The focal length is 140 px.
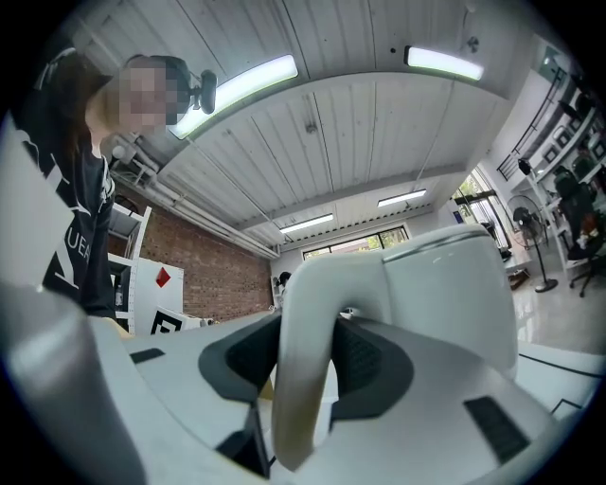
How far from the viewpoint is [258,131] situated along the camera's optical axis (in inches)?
55.32

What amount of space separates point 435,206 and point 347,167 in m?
3.543

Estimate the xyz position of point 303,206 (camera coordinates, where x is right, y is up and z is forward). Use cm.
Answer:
(-3.4, 71.6, 279.9)

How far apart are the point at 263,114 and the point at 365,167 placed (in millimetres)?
1781

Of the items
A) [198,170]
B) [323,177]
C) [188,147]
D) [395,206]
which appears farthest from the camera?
[395,206]

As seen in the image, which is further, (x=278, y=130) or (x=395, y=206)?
(x=395, y=206)

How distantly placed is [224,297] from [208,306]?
42.7 cm

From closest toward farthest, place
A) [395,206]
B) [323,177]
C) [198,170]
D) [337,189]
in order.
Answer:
[198,170] → [323,177] → [337,189] → [395,206]

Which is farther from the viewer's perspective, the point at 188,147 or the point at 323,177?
the point at 323,177

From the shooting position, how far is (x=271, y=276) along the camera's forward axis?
452.8 centimetres

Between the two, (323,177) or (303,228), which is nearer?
(323,177)

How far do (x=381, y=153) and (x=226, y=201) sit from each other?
109.96 inches

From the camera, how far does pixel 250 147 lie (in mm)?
1580

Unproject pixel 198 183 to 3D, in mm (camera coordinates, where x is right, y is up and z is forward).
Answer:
(-1671, 918, 1842)

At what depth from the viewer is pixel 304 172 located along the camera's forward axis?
217.2 cm

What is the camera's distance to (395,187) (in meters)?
2.461

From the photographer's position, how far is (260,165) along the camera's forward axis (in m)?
1.883

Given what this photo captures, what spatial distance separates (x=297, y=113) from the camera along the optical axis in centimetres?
129.4

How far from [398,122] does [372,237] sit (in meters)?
3.348

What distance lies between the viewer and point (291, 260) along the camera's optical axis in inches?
181.15

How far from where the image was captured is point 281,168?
2008mm

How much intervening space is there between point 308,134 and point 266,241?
3.235 meters

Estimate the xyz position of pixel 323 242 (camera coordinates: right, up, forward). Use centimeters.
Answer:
(58.4, -3.4, 456.4)
